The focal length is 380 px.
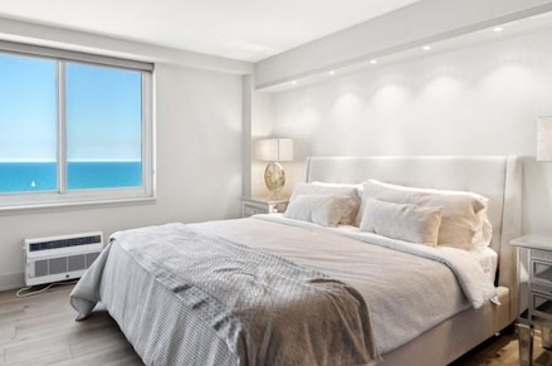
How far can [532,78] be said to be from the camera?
2.81 metres

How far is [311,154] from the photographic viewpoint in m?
4.56

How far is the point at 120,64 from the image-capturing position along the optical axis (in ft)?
13.1

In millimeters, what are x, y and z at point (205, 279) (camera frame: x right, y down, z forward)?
(-349, 469, 1865)

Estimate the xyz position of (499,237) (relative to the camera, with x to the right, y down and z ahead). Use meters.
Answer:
(1.63, 0.39, 2.92)

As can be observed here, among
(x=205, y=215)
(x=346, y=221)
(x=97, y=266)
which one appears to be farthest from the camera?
(x=205, y=215)

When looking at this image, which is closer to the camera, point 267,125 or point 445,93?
point 445,93

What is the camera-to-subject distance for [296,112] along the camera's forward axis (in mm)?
4735

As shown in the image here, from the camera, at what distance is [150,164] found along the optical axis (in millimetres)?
4339

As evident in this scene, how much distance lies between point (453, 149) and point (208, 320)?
2.58 meters

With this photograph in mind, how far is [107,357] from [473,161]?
2957 mm

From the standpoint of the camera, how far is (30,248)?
344 cm

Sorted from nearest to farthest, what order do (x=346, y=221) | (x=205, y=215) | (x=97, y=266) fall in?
1. (x=97, y=266)
2. (x=346, y=221)
3. (x=205, y=215)

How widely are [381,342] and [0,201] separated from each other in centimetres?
360

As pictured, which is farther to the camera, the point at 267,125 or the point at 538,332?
the point at 267,125

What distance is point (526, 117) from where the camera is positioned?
286 centimetres

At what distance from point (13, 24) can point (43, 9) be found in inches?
17.5

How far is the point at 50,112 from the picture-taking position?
12.3 feet

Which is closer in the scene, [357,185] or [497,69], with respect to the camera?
[497,69]

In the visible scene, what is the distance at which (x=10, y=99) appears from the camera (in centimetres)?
356

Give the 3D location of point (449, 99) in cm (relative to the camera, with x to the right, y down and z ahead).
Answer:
(146, -71, 328)

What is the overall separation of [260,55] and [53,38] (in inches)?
87.3

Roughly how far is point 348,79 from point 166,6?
2.03 m
